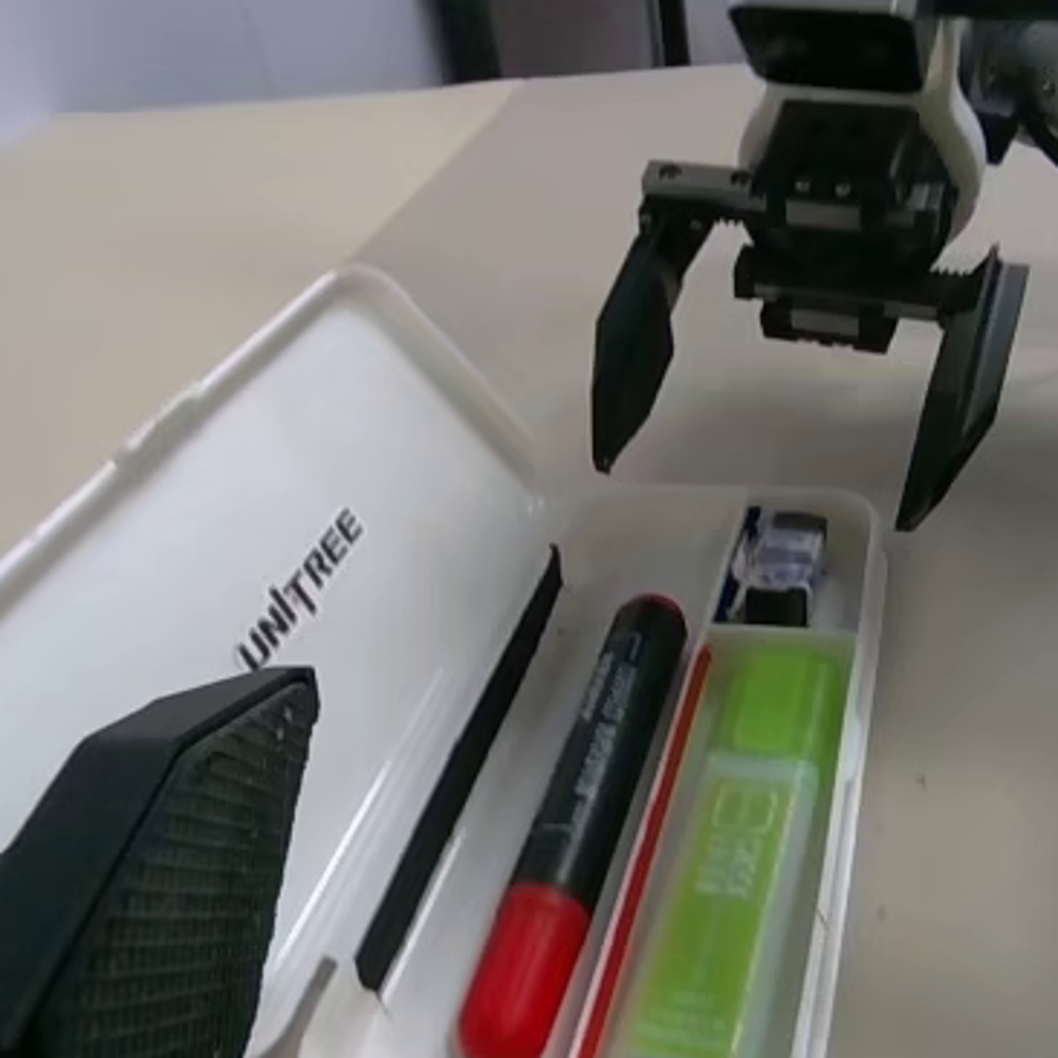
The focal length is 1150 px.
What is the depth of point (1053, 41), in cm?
30.9
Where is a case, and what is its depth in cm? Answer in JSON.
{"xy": [333, 507], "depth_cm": 26.2}
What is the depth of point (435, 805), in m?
0.256
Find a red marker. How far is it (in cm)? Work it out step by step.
Pixel: (542, 926)
Opposite edges: (535, 821), (614, 849)
Size in pixels = sqrt((614 - 535)^2 + (849 - 821)^2) = 84 px
Physical size: about 1.7 cm
Distance from the camera = focal length * physical size / size in pixels = 1150 * 1.7 / 84 = 23.3 cm
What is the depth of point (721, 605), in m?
0.294
